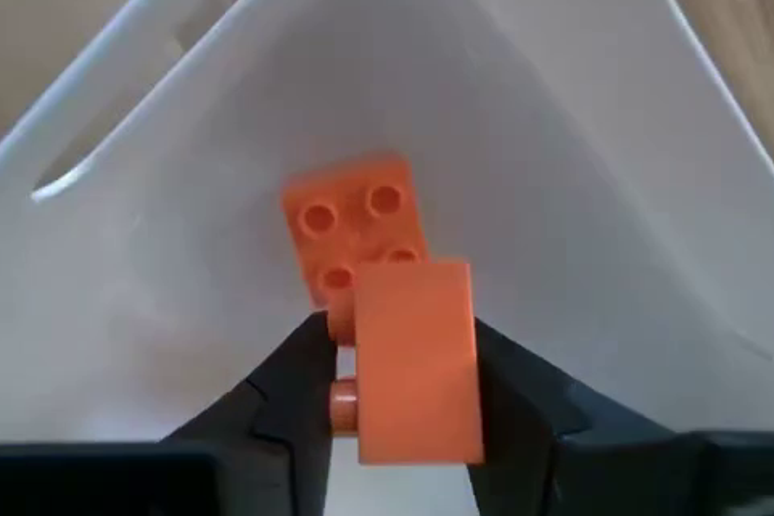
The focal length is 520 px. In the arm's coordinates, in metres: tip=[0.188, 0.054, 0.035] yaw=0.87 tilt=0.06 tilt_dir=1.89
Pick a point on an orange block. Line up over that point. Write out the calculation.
Orange block: at (417, 362)
Where the gripper would land: (394, 336)
Error right in the picture ≈ 0.000 m
Error up in the picture ≈ 0.009 m, ignoring height (the point only appears below the landing spot because of the viewpoint)
Picture right, in the arm's axes = (cos(yaw), sin(yaw)) = (cos(0.87), sin(0.87)) = (0.645, 0.764)
Picture up, in the arm's axes = (-sin(yaw), cos(yaw)) = (-0.764, 0.645)
Move = error right × picture right + error up × picture up = 0.000 × (0.645, 0.764) + 0.009 × (-0.764, 0.645) = (-0.007, 0.006) m
New position = tip + move = (0.188, 0.054) + (-0.007, 0.006) = (0.181, 0.060) m
Length of the move = √((-0.007)² + 0.006²) = 0.009 m
Lined up already (within 0.02 m)? 0.009 < 0.02, so yes
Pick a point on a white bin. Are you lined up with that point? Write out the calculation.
White bin: at (657, 196)
Where the gripper would land: (394, 336)
Error right in the picture ≈ 0.086 m
Error up in the picture ≈ 0.018 m
Picture right, in the arm's axes = (cos(yaw), sin(yaw)) = (cos(0.87), sin(0.87)) = (0.645, 0.764)
Picture up, in the arm's axes = (-sin(yaw), cos(yaw)) = (-0.764, 0.645)
Move = error right × picture right + error up × picture up = 0.086 × (0.645, 0.764) + 0.018 × (-0.764, 0.645) = (0.042, 0.077) m
New position = tip + move = (0.188, 0.054) + (0.042, 0.077) = (0.230, 0.131) m
Length of the move = √(0.042² + 0.077²) = 0.088 m
Lined up (within 0.02 m)? 0.088 ≥ 0.02, so no
